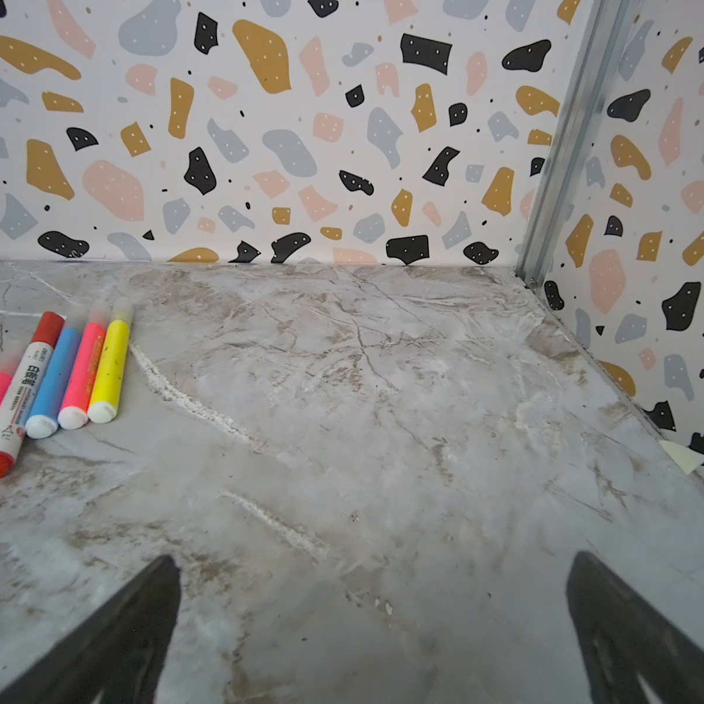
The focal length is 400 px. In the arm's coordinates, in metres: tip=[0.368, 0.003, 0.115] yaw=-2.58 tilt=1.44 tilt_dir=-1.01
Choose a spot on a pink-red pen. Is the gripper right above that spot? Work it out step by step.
Pink-red pen: at (82, 377)
Where the gripper would land: below the picture
Gap right in the picture ≈ -0.189 m
Gap up in the picture ≈ 0.161 m
Picture right, in the arm's axes = (cos(yaw), sin(yaw)) = (cos(-2.58), sin(-2.58)) = (-0.846, -0.533)
Picture up, in the arm's axes = (-sin(yaw), cos(yaw)) = (0.533, -0.846)
Move = gap right × picture right + gap up × picture up = -0.189 × (-0.846, -0.533) + 0.161 × (0.533, -0.846) = (0.246, -0.035) m
Goal = tip + move = (0.368, 0.003) + (0.246, -0.035) = (0.614, -0.032) m
Length of the move = √(0.246² + (-0.035)²) = 0.248 m
Lined up (within 0.02 m)? 0.248 ≥ 0.02, so no
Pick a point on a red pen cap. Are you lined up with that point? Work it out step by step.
Red pen cap: at (50, 329)
Where the gripper would land: below the picture
Gap right in the picture ≈ -0.241 m
Gap up in the picture ≈ 0.209 m
Picture right, in the arm's axes = (cos(yaw), sin(yaw)) = (cos(-2.58), sin(-2.58)) = (-0.846, -0.533)
Picture up, in the arm's axes = (-sin(yaw), cos(yaw)) = (0.533, -0.846)
Move = gap right × picture right + gap up × picture up = -0.241 × (-0.846, -0.533) + 0.209 × (0.533, -0.846) = (0.315, -0.048) m
Goal = tip + move = (0.368, 0.003) + (0.315, -0.048) = (0.683, -0.045) m
Length of the move = √(0.315² + (-0.048)²) = 0.319 m
Lined up (within 0.02 m)? 0.319 ≥ 0.02, so no
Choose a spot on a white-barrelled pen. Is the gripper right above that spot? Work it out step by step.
White-barrelled pen: at (16, 402)
Where the gripper would land: below the picture
Gap right in the picture ≈ -0.213 m
Gap up in the picture ≈ 0.135 m
Picture right, in the arm's axes = (cos(yaw), sin(yaw)) = (cos(-2.58), sin(-2.58)) = (-0.846, -0.533)
Picture up, in the arm's axes = (-sin(yaw), cos(yaw)) = (0.533, -0.846)
Move = gap right × picture right + gap up × picture up = -0.213 × (-0.846, -0.533) + 0.135 × (0.533, -0.846) = (0.252, -0.001) m
Goal = tip + move = (0.368, 0.003) + (0.252, -0.001) = (0.620, 0.002) m
Length of the move = √(0.252² + (-0.001)²) = 0.252 m
Lined up (within 0.02 m)? 0.252 ≥ 0.02, so no
